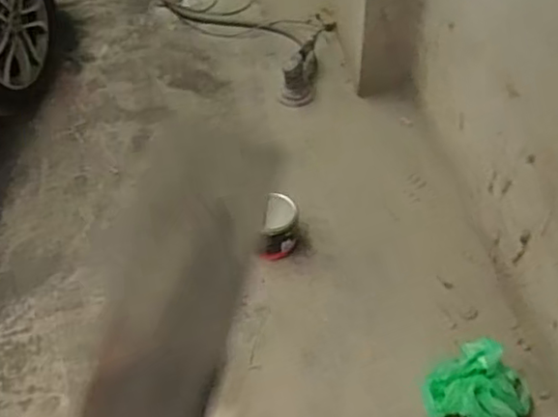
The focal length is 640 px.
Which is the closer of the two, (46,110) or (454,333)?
(454,333)

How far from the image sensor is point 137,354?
1.099 ft

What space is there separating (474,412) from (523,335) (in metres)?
0.310

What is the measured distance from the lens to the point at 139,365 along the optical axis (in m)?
0.337

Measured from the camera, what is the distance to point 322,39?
2.553m

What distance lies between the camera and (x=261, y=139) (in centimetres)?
219.1

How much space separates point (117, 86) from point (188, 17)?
0.521 m

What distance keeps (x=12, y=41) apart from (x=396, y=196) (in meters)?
1.395

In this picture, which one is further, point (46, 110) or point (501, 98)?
point (46, 110)

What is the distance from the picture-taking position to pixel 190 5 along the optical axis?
9.101ft

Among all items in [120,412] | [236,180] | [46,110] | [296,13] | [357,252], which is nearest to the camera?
[120,412]

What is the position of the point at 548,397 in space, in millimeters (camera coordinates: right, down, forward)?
(666, 466, 1582)

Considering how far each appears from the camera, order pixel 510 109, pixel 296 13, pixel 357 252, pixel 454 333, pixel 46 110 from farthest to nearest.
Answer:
pixel 296 13, pixel 46 110, pixel 357 252, pixel 454 333, pixel 510 109

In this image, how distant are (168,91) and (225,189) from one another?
45.0cm

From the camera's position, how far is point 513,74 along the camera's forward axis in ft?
4.878

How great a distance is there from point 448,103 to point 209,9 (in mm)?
1306

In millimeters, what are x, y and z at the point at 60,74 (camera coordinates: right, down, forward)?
(-812, -499, 2402)

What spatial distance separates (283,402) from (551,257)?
0.694m

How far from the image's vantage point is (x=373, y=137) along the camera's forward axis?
7.139 ft

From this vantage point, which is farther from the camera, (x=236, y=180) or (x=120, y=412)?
(x=236, y=180)

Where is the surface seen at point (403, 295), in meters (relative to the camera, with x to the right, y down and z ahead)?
(0.353, 0.247, 1.817)

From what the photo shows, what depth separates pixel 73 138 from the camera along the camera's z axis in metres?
2.284

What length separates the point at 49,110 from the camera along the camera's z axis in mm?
2348
